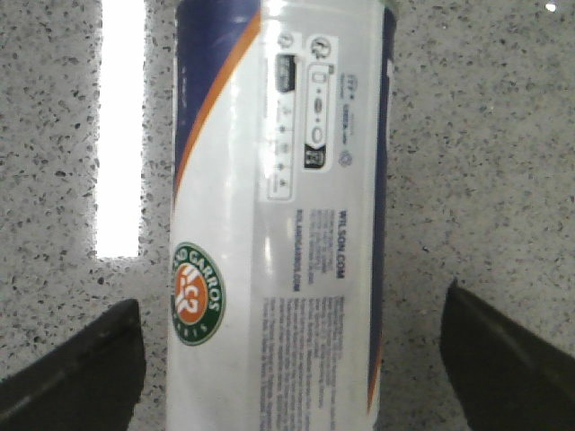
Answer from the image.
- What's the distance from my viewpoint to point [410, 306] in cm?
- about 20.5cm
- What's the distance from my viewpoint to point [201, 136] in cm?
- about 12.8cm
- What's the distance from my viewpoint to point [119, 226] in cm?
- about 18.5cm
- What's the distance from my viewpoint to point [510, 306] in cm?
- about 21.3cm
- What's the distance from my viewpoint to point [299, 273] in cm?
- about 12.4cm
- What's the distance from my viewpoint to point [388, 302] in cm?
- about 20.3cm
